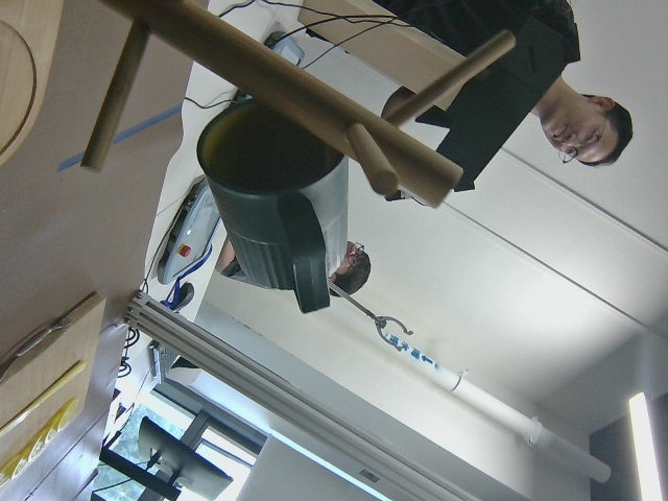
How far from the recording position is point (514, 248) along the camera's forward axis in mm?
2642

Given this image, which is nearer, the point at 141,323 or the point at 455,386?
the point at 141,323

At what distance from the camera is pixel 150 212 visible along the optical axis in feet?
2.260

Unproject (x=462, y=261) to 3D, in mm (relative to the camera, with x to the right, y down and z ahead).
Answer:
(736, 47, 2783)

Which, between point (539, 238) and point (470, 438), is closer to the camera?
point (539, 238)

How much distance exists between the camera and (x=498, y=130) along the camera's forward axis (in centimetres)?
107.4

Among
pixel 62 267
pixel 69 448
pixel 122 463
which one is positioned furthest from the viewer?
pixel 122 463

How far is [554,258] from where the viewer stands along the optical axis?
259.4 centimetres

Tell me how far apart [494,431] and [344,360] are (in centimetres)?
101.6

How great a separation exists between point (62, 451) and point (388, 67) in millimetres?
1044

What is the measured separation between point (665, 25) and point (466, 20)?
3.994 ft

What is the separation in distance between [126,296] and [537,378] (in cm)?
282.1

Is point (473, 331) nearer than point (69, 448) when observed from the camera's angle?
No

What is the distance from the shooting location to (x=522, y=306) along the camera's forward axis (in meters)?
2.800

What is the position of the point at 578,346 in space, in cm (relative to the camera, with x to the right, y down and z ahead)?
(141.0, 53.6, 280.1)

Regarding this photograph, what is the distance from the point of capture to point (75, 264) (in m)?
0.576

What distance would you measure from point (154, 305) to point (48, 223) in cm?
36.0

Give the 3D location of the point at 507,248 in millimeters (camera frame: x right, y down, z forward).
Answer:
(947, -24, 2655)

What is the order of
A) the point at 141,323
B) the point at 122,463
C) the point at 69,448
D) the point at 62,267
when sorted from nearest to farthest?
the point at 62,267
the point at 141,323
the point at 69,448
the point at 122,463

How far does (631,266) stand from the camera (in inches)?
97.68

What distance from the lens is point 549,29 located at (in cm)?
92.9

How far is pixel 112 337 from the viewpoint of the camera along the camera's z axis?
839 mm

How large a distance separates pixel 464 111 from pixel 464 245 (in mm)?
1735
